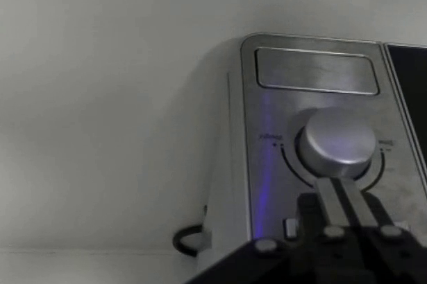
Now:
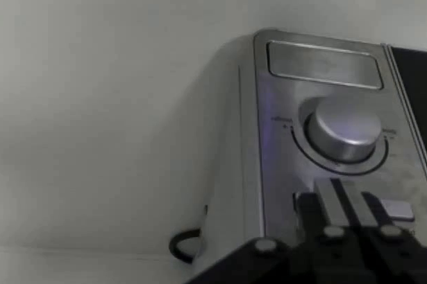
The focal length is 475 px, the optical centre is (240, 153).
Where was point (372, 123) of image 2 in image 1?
[366, 137]
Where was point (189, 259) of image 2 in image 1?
[194, 253]
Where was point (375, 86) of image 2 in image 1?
[371, 91]
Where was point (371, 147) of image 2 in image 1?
[366, 163]
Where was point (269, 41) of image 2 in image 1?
[257, 48]
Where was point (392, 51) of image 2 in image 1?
[389, 50]
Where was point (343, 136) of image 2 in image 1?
[334, 155]
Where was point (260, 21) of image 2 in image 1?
[249, 22]
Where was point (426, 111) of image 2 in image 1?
[424, 116]
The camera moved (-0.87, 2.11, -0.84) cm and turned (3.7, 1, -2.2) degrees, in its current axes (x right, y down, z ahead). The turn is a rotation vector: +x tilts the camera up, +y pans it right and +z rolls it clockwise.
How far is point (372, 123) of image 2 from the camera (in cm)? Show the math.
In image 1: (366, 137)
Lens distortion: small
Corrected for the turn = (366, 137) rotated by (-3.7, -1, 2.2) degrees = (357, 172)
Disparity in y = 172 - 123 = 49 px
Pixels from centre = 172 - 153 = 19 px
Depth = (focal length * move down - pixels from centre * move ahead) / disparity = (475 * 2.11 - 19 * (-0.84)) / 49 = (1002.25 - (-15.96)) / 49 = 1018.21 / 49 = 20.8 cm
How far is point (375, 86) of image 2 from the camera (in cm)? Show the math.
In image 1: (371, 91)
Lens distortion: small
Corrected for the turn = (371, 91) rotated by (-3.7, -1, 2.2) degrees = (363, 127)
Disparity in y = 127 - 86 = 41 px
Pixels from centre = 127 - 153 = -26 px
Depth = (focal length * move down - pixels from centre * move ahead) / disparity = (475 * 2.11 - (-26) * (-0.84)) / 41 = (1002.25 - 21.84) / 41 = 980.41 / 41 = 23.9 cm
